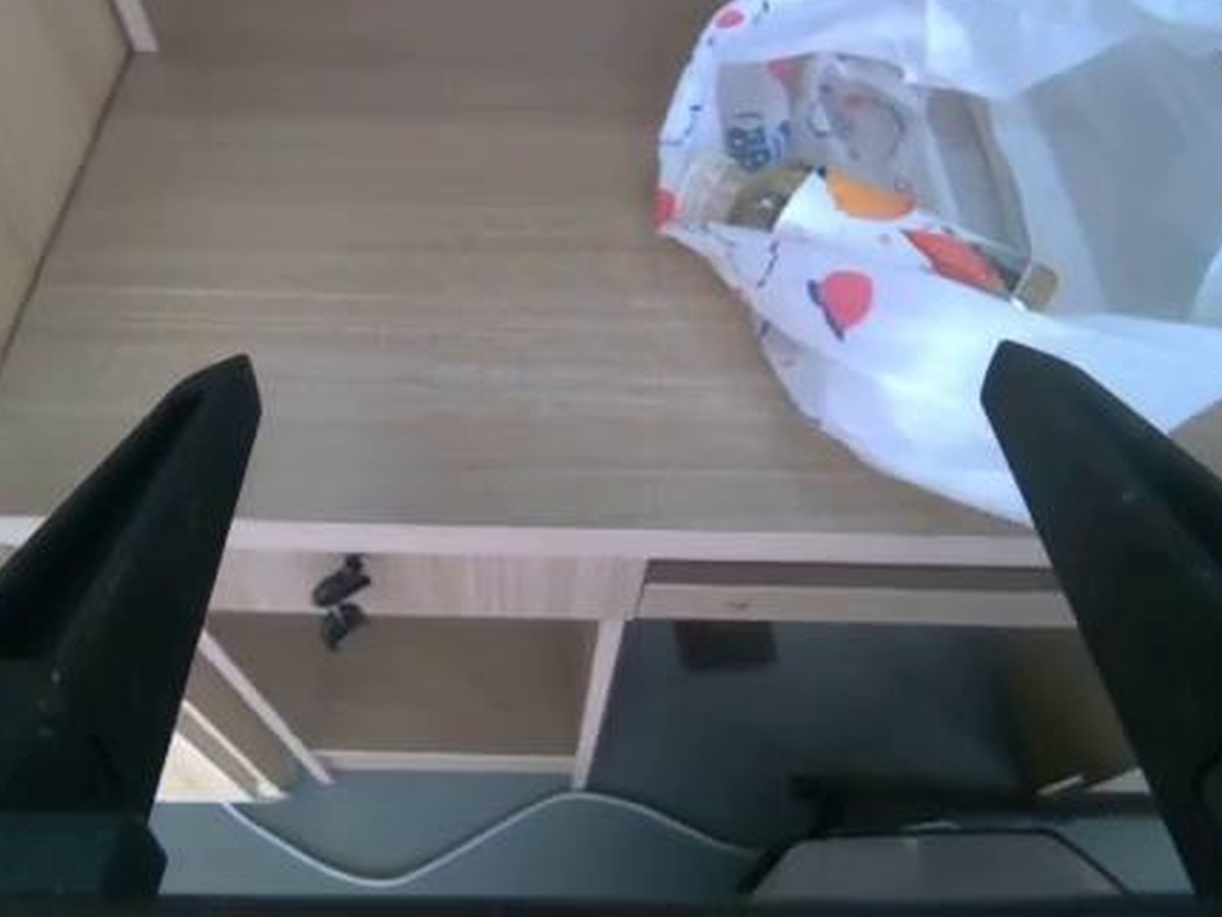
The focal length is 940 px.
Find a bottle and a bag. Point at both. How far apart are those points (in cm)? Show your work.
Bottle: at (799, 200), depth ≈ 44.1 cm
Bag: at (989, 61), depth ≈ 50.6 cm
Offset across the image ≈ 15.3 cm
Depth offset = 50.6 - 44.1 = 6.5 cm
Total distance = sqrt(offset across the image^2 + depth offset^2) = sqrt(15.3^2 + 6.5^2) = 16.6 cm
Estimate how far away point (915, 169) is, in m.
0.524
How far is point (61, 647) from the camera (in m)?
0.081
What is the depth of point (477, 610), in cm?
53.9
